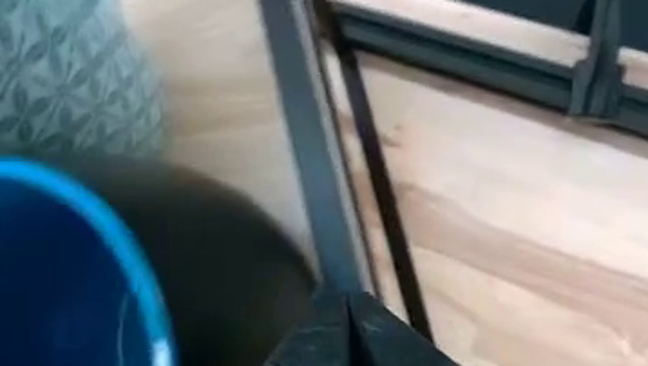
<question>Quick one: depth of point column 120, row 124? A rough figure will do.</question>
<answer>About 7 in</answer>
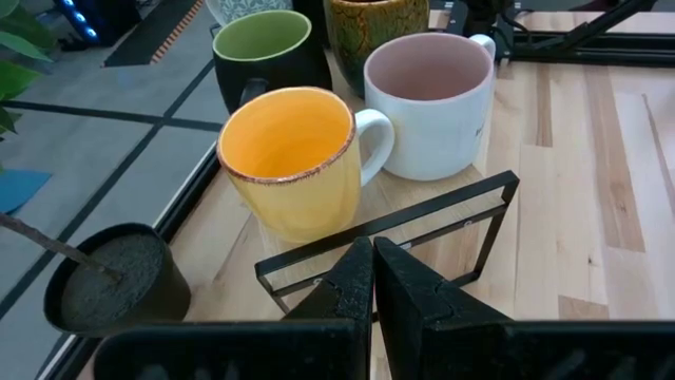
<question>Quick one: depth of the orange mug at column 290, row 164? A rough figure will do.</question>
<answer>About 10 in</answer>
